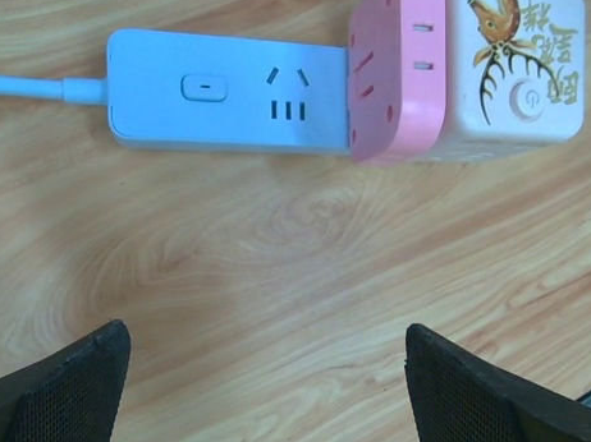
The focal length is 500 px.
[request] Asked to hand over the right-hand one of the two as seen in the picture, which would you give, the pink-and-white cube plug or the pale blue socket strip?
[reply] the pink-and-white cube plug
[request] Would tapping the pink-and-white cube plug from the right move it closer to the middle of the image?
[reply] yes
